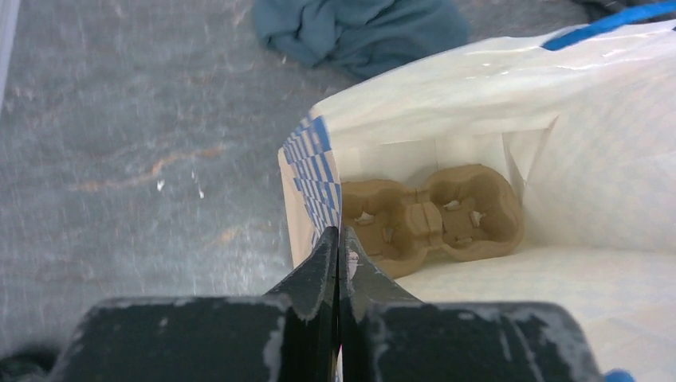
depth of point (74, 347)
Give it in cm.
3.1 centimeters
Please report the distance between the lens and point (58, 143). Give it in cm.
38.7 centimeters
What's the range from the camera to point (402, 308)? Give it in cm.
3.3 centimeters
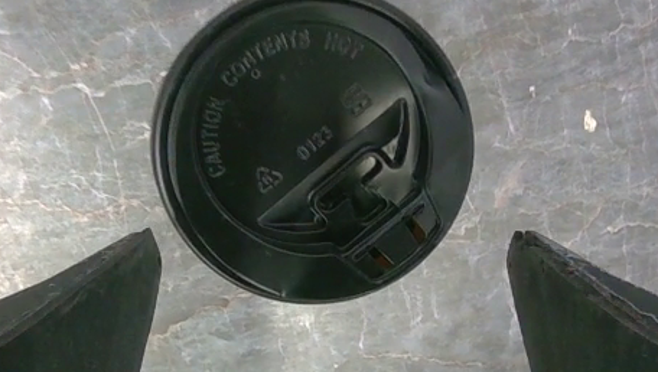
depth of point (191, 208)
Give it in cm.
16.4 centimeters
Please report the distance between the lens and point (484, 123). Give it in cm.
29.4 centimeters
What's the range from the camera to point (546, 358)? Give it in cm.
12.3 centimeters
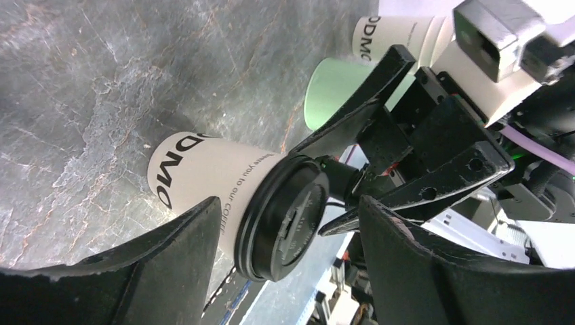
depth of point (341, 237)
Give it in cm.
85.5 centimeters
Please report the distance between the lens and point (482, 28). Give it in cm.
15.3 centimeters
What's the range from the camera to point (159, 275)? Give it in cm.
7.5 centimeters
